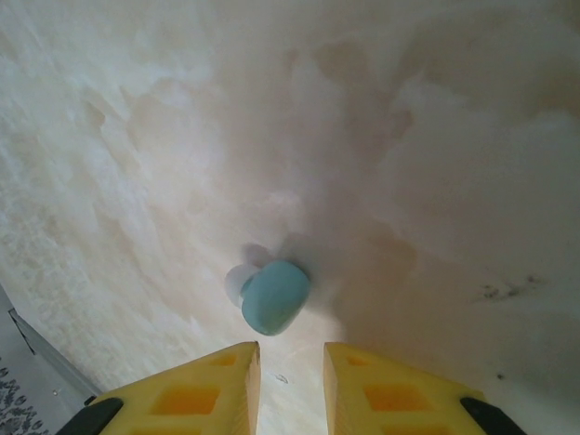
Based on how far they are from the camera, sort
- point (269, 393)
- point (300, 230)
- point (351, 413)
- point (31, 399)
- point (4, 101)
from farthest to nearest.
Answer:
1. point (31, 399)
2. point (4, 101)
3. point (269, 393)
4. point (300, 230)
5. point (351, 413)

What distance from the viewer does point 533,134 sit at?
0.05 metres

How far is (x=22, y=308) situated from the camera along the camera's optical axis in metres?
0.41

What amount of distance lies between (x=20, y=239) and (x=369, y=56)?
0.984 ft

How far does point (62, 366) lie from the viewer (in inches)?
16.40

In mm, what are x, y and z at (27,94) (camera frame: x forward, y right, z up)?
(150, -109, 51)

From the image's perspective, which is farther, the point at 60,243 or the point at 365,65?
the point at 60,243

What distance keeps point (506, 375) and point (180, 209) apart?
3.75 inches

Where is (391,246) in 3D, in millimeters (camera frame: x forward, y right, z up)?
(74, 21, -6)

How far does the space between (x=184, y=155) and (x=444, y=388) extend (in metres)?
0.08

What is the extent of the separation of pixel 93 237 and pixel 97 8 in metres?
0.11

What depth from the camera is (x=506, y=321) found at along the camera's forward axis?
6.6 centimetres

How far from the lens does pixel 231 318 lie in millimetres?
126

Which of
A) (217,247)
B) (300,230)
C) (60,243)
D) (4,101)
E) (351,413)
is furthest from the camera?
(60,243)

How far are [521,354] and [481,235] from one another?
0.082ft

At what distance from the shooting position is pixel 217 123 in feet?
0.29

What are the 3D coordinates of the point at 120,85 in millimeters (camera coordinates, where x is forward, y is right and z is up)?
(107, -50, 39)

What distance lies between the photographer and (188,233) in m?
0.12

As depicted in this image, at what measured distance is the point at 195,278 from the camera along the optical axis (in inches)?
5.12

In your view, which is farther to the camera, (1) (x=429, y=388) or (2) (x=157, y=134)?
(2) (x=157, y=134)

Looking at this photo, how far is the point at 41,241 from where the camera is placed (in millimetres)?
236

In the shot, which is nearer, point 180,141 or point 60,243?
point 180,141

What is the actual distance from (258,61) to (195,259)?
0.07 m
